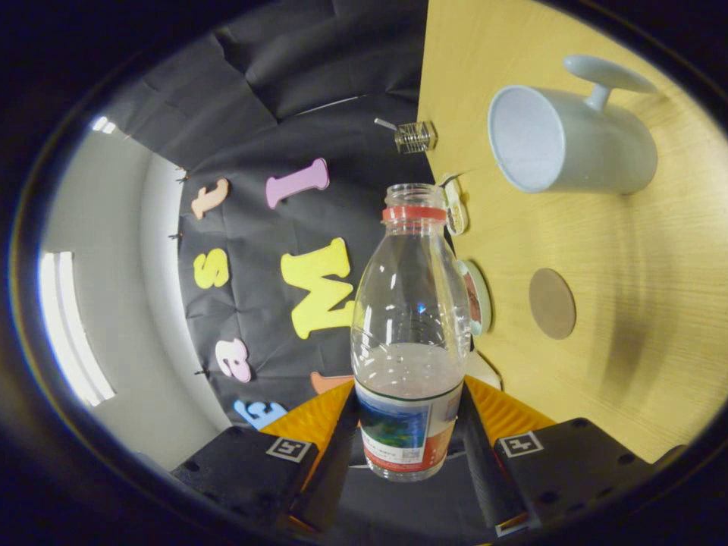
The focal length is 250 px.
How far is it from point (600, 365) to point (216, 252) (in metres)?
1.33

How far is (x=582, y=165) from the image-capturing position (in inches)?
2.74

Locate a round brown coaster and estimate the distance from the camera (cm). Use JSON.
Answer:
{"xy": [552, 304], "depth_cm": 27.4}

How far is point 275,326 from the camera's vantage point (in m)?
0.94

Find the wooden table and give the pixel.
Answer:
(641,304)

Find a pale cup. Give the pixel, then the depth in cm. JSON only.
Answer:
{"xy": [567, 139], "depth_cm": 6.2}

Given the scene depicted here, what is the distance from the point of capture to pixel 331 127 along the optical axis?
877 millimetres

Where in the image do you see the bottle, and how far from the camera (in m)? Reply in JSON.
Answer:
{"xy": [411, 334], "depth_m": 0.100}

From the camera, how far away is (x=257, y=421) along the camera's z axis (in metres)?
0.99

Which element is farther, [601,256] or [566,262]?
[566,262]

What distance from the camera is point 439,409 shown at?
97 millimetres

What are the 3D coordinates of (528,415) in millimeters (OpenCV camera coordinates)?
(70, 74, 74)

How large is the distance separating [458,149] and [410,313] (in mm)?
542

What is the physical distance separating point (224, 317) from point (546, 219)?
48.17 inches

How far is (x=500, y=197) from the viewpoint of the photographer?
36.9 cm

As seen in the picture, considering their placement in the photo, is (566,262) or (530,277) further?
(530,277)

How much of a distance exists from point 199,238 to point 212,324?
19.70 inches

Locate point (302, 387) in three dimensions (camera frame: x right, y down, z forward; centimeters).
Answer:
(-27.1, 53.3, 90.5)

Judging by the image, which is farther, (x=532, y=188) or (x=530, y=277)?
(x=530, y=277)

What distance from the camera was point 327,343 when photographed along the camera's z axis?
2.849ft

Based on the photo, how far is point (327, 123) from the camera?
881 millimetres
